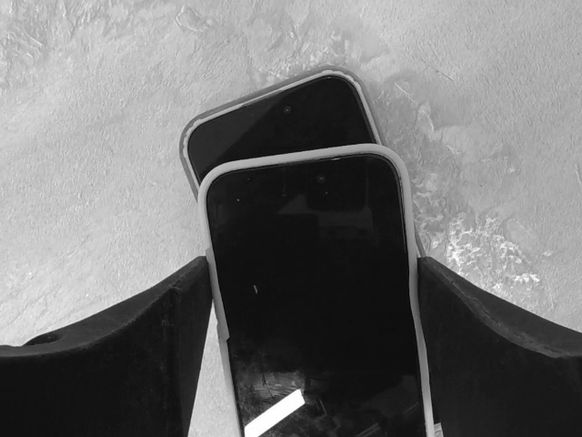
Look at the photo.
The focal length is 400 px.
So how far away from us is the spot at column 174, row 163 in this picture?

16.8 cm.

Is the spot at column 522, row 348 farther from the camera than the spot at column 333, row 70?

Nope.

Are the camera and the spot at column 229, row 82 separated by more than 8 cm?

Yep.

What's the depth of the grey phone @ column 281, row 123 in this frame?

15.4 cm.

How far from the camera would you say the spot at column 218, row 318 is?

11.0 cm.

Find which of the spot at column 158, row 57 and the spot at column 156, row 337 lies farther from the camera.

The spot at column 158, row 57.

